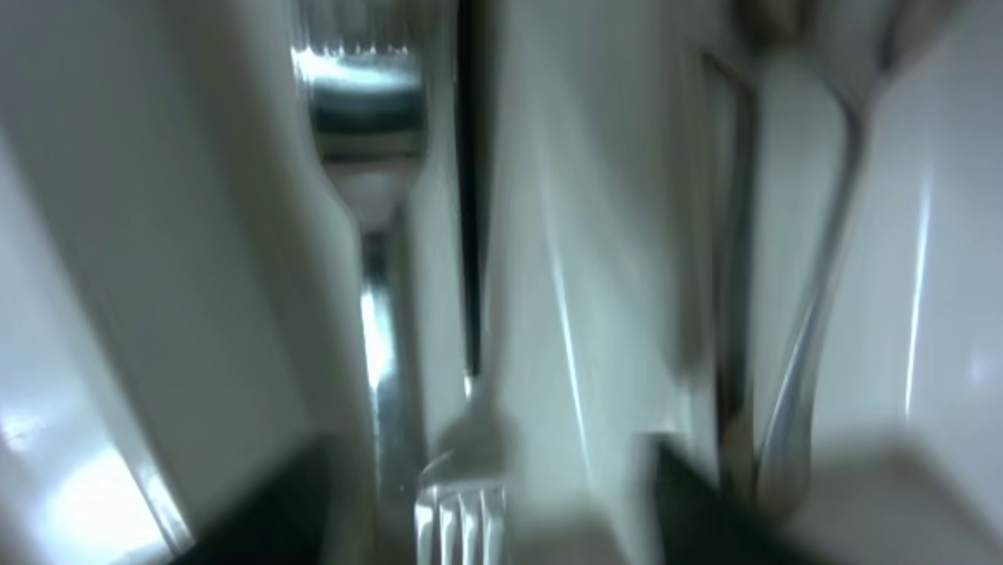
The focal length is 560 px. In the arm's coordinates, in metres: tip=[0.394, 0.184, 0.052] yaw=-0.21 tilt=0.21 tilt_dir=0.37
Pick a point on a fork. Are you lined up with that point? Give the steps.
Fork: at (357, 54)
Where the gripper would land: (450, 327)
Error right in the picture ≈ -0.019 m
Error up in the picture ≈ 0.065 m
Picture right, in the arm's axes = (cos(yaw), sin(yaw)) = (cos(-0.21), sin(-0.21)) = (0.978, -0.208)
Picture up, in the arm's axes = (-sin(yaw), cos(yaw)) = (0.208, 0.978)
Move = error right × picture right + error up × picture up = -0.019 × (0.978, -0.208) + 0.065 × (0.208, 0.978) = (-0.005, 0.068) m
Goal = tip + move = (0.394, 0.184) + (-0.005, 0.068) = (0.389, 0.252) m
Distance to move = √((-0.005)² + 0.068²) = 0.068 m
Lined up (within 0.02 m)? 0.068 ≥ 0.02, so no
